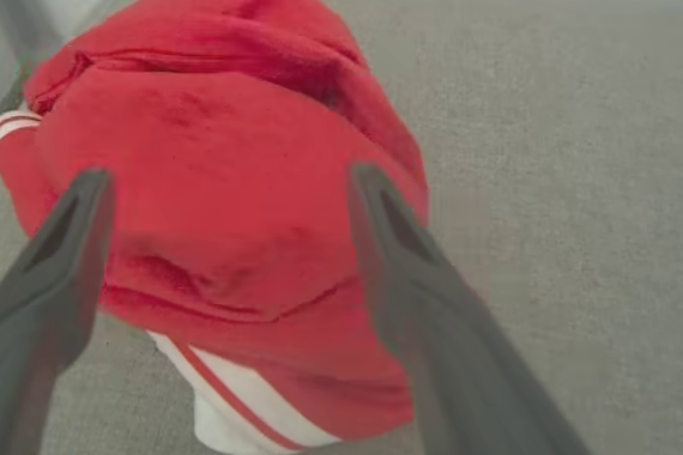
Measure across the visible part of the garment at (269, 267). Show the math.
Actual size ≈ 16.3 cm
Opposite edges: (116, 13), (371, 435)
Apparent size = √((371 − 116)² + (435 − 13)²) = 493 px
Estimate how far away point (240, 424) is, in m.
0.187
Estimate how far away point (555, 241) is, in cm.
23.2
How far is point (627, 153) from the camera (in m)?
0.256
